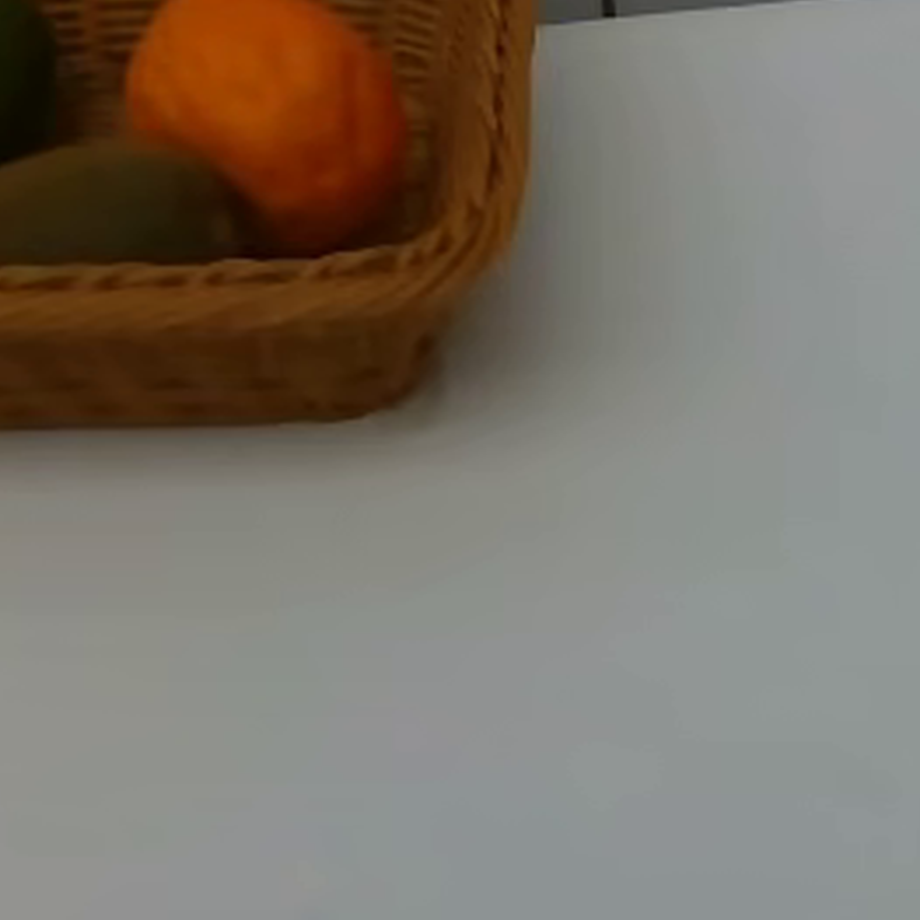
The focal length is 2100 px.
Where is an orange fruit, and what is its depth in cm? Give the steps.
Pixel: (246, 71)
Edges: (162, 10), (395, 201)
Size in pixels = √((395 - 162)² + (201 - 10)²) = 301 px
Actual size ≈ 7.8 cm
Distance from the camera = focal length × actual size / size in pixels = 2100 × 7.8 / 301 = 54.4 cm
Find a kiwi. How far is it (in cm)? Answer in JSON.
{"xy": [99, 201], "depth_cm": 53.3}
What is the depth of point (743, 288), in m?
0.596
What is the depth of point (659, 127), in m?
0.652
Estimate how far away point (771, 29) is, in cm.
68.7
